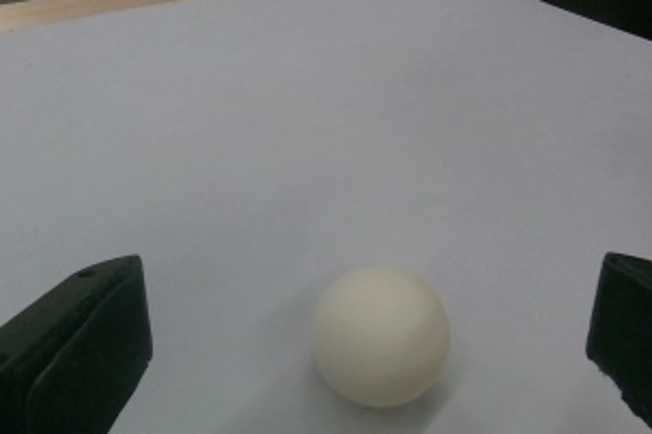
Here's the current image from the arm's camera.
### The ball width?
3.8 cm

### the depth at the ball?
12.0 cm

